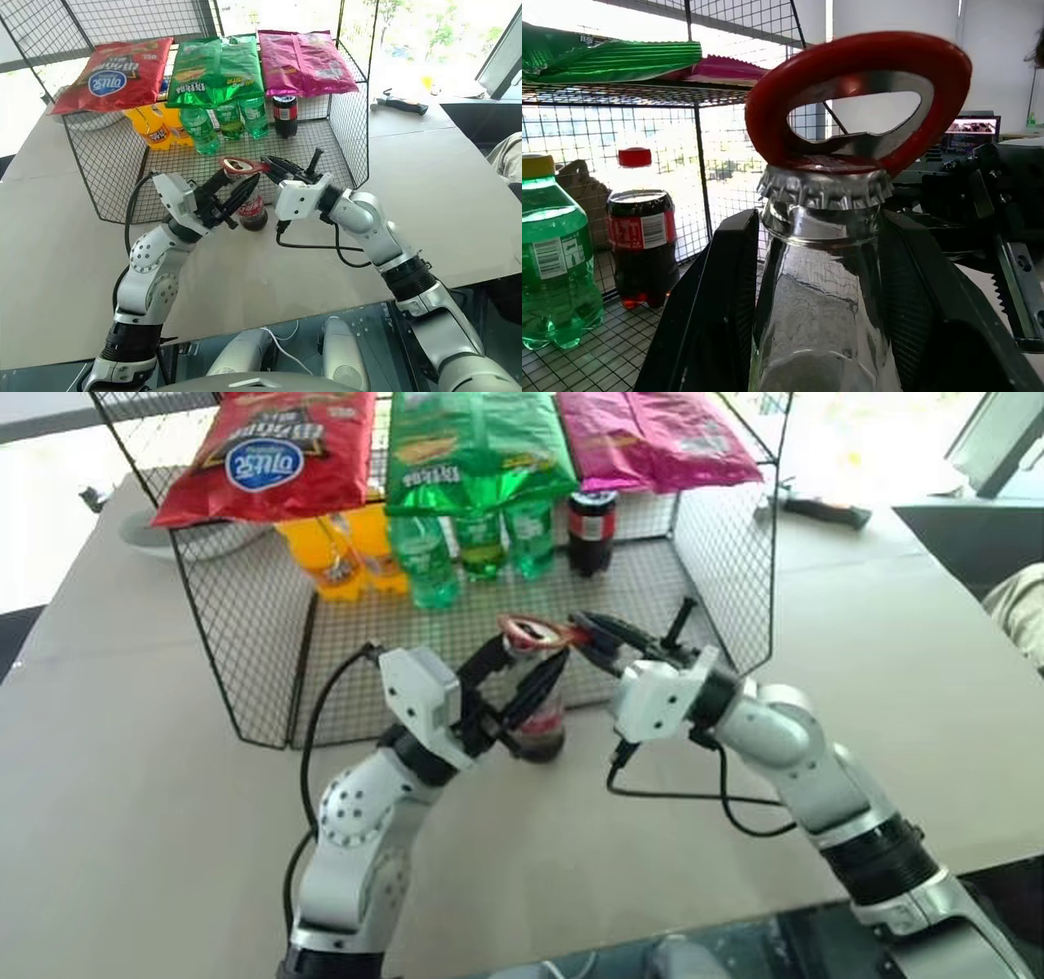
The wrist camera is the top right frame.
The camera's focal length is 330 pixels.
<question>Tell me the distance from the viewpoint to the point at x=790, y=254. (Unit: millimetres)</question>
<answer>80 millimetres</answer>
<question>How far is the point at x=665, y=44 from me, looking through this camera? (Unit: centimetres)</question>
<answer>15.6 centimetres</answer>
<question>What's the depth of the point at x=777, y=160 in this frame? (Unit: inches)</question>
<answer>2.9 inches</answer>
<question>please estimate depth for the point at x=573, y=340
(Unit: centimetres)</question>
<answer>27.4 centimetres</answer>
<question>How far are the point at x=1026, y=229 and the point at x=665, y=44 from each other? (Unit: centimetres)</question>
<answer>17.2 centimetres</answer>
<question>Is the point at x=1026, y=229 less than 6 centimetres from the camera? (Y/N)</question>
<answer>N</answer>
